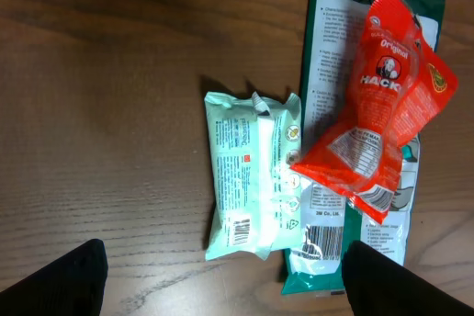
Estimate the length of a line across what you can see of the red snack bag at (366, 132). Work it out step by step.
True span ~ 14.7 cm
Opposite edges: (334, 191), (421, 33)
Apparent span = sqrt((421 - 334)**2 + (191 - 33)**2) = 180 px
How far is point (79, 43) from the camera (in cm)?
20.6
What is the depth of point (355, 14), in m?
0.25
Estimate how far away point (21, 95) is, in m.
0.20
